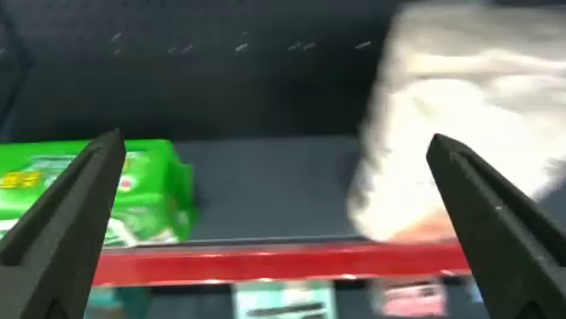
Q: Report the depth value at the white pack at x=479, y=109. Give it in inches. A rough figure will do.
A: Approximately 10in.
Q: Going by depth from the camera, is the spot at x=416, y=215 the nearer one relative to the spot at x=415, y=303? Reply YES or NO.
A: YES.
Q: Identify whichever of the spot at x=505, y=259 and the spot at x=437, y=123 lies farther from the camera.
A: The spot at x=437, y=123.
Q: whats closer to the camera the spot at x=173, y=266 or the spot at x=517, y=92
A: The spot at x=517, y=92.
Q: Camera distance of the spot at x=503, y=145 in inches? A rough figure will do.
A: Approximately 11in.
